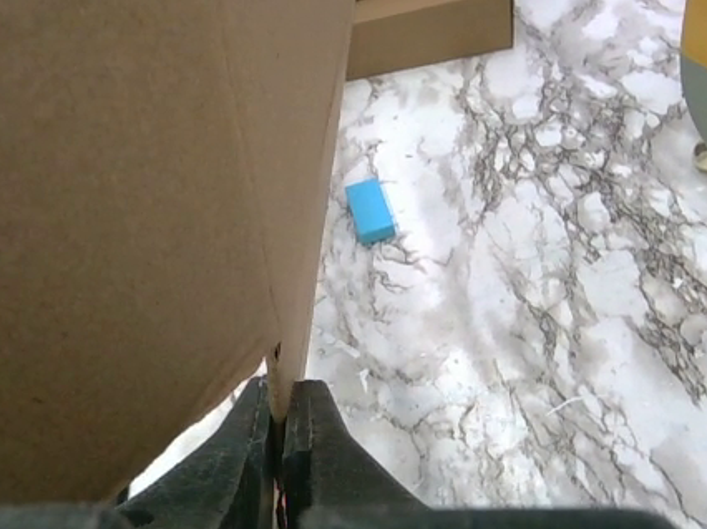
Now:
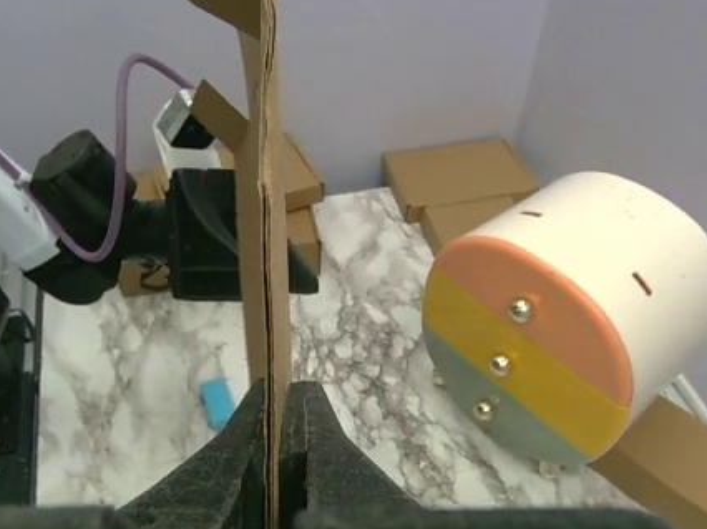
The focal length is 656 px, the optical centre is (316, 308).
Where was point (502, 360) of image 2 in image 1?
out of view
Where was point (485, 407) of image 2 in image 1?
out of view
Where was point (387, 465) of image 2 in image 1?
[619, 284]
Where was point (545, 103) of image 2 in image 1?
out of view
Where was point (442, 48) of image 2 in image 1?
out of view
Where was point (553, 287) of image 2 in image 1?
out of view
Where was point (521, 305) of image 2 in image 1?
out of view
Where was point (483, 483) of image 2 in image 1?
out of view
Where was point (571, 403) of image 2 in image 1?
out of view
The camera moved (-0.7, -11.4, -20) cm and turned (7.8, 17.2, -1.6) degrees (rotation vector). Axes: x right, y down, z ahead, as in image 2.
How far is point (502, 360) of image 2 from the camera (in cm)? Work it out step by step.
Same point in image 1: out of view, so can't triangulate
Depth ≈ 60.5 cm
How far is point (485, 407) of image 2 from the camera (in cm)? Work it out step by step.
Same point in image 1: out of view, so can't triangulate
Depth ≈ 66.6 cm
